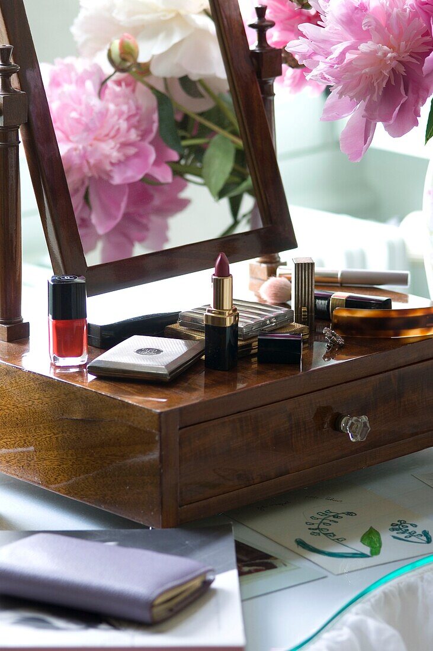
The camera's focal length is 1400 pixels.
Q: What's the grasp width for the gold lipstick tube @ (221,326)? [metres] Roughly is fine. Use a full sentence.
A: The breadth of the gold lipstick tube @ (221,326) is about 0.02 m.
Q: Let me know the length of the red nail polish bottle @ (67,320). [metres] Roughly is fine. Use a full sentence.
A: At full length, the red nail polish bottle @ (67,320) measures close to 0.06 m.
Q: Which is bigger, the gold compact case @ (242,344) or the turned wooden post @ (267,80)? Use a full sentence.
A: Judging true size, the larger of the turned wooden post @ (267,80) and the gold compact case @ (242,344) is the turned wooden post.
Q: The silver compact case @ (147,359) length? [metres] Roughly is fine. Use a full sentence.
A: Along its longest axis, the silver compact case @ (147,359) measures 0.08 m.
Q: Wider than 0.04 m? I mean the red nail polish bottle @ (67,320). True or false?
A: false
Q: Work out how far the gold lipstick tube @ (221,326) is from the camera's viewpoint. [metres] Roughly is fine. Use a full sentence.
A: The gold lipstick tube @ (221,326) sits 0.92 m from the camera.
